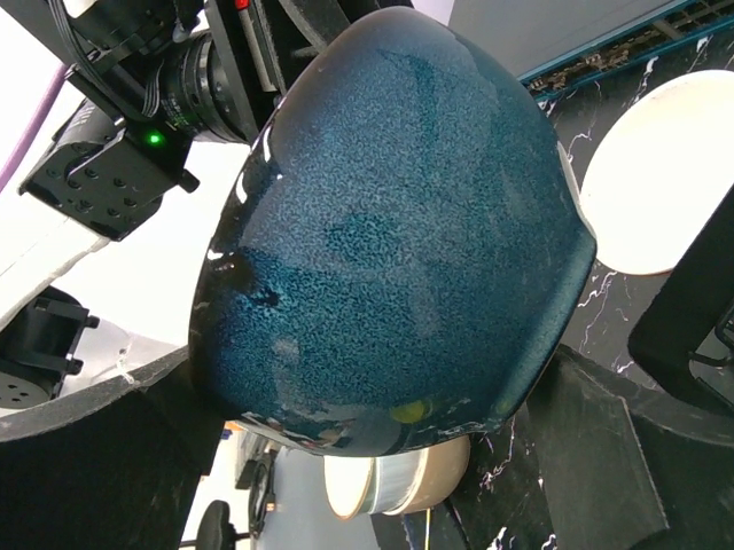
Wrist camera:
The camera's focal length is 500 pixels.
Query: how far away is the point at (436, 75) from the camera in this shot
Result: about 9.7 centimeters
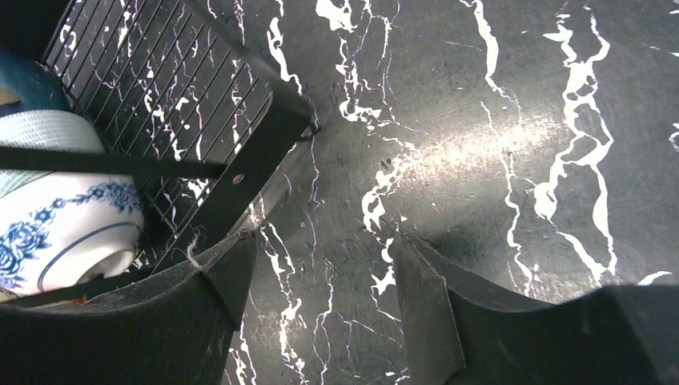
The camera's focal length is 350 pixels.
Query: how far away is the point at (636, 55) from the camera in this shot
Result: about 18.5 centimeters
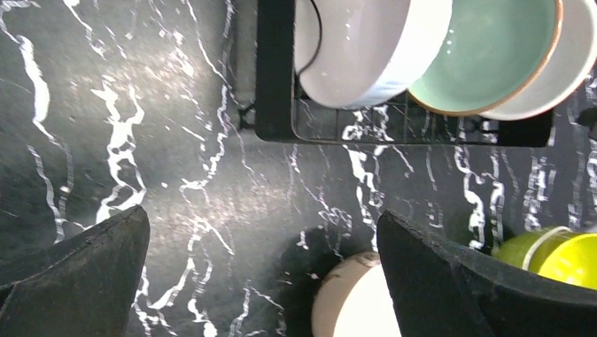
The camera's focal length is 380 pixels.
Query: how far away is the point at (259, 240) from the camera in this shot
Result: about 29.9 centimeters
